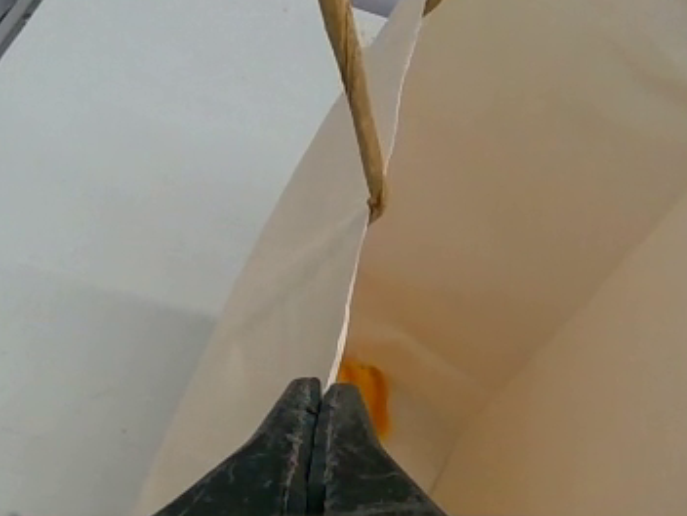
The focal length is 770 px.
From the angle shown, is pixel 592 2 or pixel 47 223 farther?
pixel 47 223

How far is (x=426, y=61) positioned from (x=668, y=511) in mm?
177

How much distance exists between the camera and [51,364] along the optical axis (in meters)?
0.46

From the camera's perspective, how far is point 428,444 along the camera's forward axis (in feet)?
1.44

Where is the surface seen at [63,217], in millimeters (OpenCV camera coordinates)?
(-187, -26, 516)

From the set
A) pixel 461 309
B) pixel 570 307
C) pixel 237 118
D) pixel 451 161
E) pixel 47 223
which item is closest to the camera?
pixel 451 161

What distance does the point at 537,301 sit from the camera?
0.35m

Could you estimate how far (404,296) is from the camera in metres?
0.39

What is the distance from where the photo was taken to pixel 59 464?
16.59 inches

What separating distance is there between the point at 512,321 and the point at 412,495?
29.2 centimetres

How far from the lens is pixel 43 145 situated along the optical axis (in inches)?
21.58

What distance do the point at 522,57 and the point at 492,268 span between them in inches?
4.18

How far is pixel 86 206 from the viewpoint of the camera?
52.5 centimetres

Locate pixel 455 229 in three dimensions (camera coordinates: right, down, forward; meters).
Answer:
(0.051, -0.012, 0.348)

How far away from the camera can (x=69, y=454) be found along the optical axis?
16.78 inches

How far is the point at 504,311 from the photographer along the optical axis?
0.37 metres

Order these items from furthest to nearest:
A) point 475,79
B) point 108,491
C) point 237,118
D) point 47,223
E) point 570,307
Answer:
point 237,118, point 47,223, point 108,491, point 570,307, point 475,79

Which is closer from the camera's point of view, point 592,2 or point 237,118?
point 592,2

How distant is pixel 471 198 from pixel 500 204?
0.042ft

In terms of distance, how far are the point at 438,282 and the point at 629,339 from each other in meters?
0.11

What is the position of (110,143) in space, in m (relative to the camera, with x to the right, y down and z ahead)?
(-0.168, -0.082, 0.561)

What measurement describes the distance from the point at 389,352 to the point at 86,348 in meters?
0.18

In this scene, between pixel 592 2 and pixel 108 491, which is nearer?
pixel 592 2
